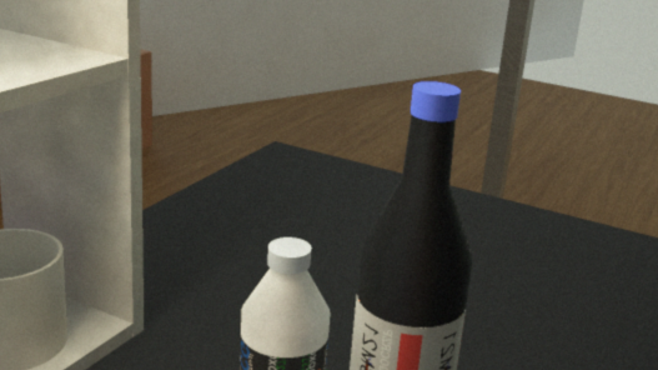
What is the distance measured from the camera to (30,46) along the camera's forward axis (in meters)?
0.678

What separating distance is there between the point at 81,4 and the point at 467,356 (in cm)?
46.5

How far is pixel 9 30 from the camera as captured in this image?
72.3cm

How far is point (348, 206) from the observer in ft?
3.513

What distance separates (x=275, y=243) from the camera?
1.911ft

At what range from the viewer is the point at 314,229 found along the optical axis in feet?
3.289

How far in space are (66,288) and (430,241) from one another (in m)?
0.420

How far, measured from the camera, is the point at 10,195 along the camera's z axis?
79.1cm

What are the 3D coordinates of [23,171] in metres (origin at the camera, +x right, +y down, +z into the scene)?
(-0.283, -0.012, 0.772)

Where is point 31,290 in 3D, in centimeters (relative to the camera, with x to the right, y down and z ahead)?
(-23.7, 8.4, 66.9)

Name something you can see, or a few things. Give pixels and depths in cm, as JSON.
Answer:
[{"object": "bottle", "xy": [282, 364], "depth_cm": 57.8}]

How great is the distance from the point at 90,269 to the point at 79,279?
0.021 m

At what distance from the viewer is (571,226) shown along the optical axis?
3.478ft

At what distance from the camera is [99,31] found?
2.209ft
